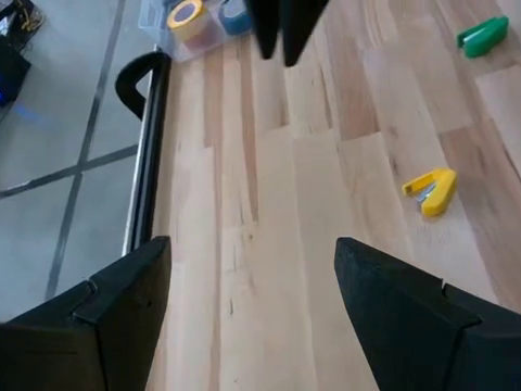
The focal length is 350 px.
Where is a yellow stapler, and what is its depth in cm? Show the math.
Position in the image: (433, 186)
Opposite edges: (425, 174), (443, 212)
Size in the image = √((443 - 425)² + (212 - 174)²) = 42 px
Actual size ≈ 3.4 cm
Depth = focal length × actual size / size in the image = 350 × 3.4 / 42 = 28.3 cm
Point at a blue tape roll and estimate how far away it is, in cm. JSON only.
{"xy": [238, 20], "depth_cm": 50.4}
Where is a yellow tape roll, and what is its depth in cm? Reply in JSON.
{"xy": [189, 17], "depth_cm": 51.6}
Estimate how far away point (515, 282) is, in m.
0.247
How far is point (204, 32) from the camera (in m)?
0.523
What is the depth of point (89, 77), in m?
2.610
